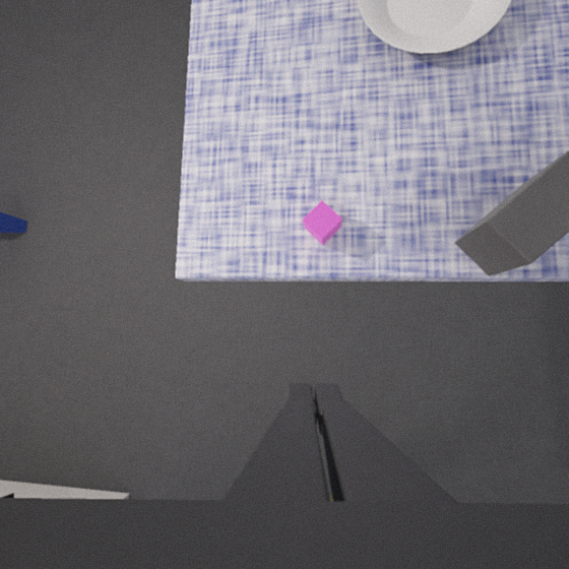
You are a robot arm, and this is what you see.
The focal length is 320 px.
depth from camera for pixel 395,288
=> 103.6 centimeters
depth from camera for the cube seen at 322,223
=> 33.9 centimeters
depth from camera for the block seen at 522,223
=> 26.9 centimeters
